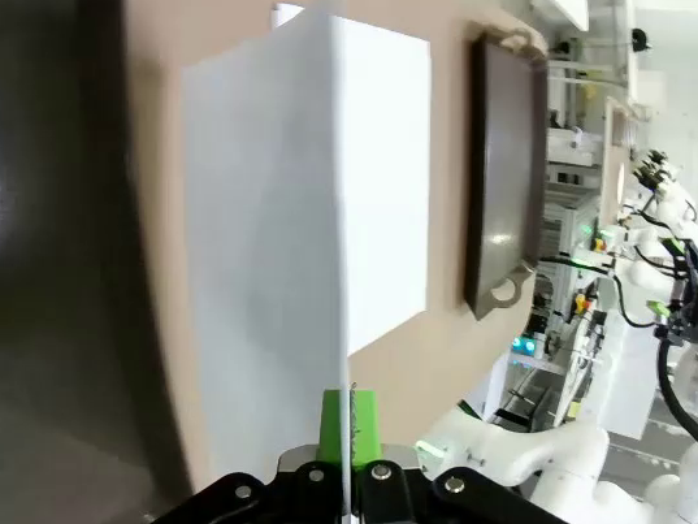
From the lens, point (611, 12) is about 2.839 metres away.
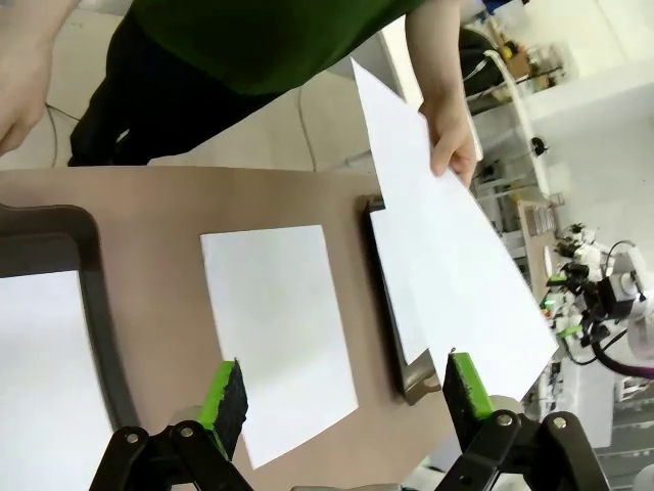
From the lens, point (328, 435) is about 0.501 metres away.
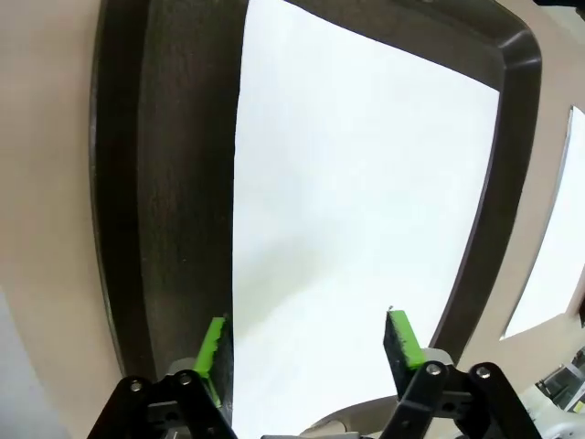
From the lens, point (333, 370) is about 0.256 metres away.
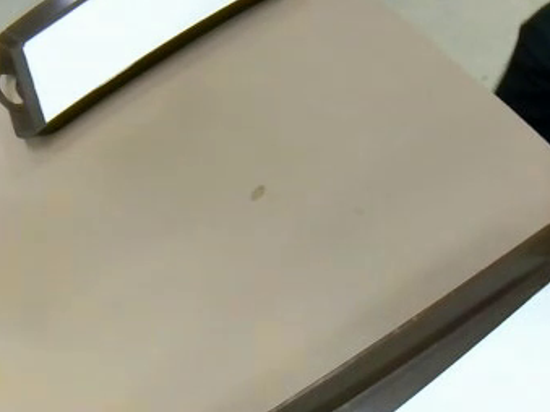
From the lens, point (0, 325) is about 0.558 metres away.
